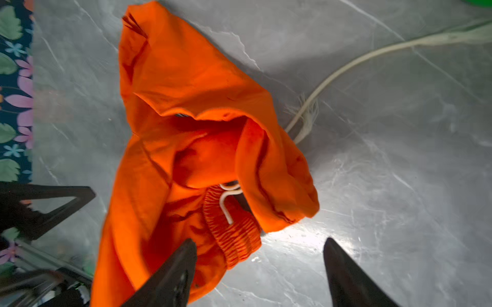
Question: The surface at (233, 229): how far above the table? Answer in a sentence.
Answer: Its height is 56 mm.

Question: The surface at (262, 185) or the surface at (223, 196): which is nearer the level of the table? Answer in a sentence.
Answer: It's the surface at (223, 196).

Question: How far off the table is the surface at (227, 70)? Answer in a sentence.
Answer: Its height is 26 mm.

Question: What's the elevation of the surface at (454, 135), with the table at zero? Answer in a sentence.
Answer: It's 0 mm up.

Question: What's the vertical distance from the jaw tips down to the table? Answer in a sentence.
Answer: The drop is 134 mm.

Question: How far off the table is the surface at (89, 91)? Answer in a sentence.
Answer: Its height is 0 mm.

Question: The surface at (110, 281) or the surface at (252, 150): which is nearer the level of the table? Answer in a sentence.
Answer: It's the surface at (252, 150).

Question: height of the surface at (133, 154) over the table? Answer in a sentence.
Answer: It's 106 mm up.

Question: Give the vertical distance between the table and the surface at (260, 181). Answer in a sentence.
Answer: Its height is 89 mm.

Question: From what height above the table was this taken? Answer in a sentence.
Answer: The camera is at 222 mm.

